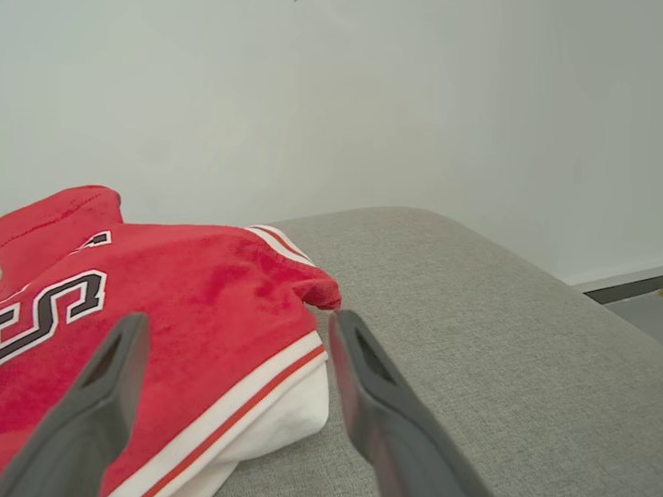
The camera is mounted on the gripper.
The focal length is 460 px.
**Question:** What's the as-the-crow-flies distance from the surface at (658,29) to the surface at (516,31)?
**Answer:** About 23.1 cm.

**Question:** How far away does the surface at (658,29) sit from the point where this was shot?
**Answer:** About 73.6 cm.

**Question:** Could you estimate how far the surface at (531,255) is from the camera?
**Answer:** About 82.3 cm.

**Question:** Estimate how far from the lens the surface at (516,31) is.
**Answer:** About 66.3 cm.

